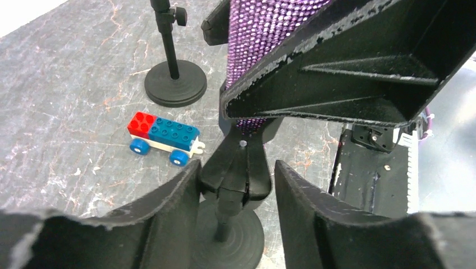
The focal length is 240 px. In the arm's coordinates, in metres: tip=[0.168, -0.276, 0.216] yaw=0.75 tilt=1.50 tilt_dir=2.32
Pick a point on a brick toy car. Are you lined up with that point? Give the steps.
Brick toy car: at (158, 133)
Where the gripper would land if it went straight down: (238, 165)
Gap right in the picture ≈ -0.106 m
Gap up in the picture ≈ 0.133 m
Picture right, in the arm's axes = (cos(yaw), sin(yaw)) = (cos(0.75), sin(0.75)) = (0.732, 0.682)
Picture up, in the arm's axes = (-sin(yaw), cos(yaw)) = (-0.682, 0.732)
Move = gap right · picture right + gap up · picture up = -0.106 · (0.732, 0.682) + 0.133 · (-0.682, 0.732) = (-0.168, 0.025) m
Goal = tip + move = (0.168, -0.276) + (-0.168, 0.025) = (0.000, -0.251) m
Length of the move = √((-0.168)² + 0.025²) = 0.170 m
Lined up (within 0.02 m)? 0.170 ≥ 0.02, so no
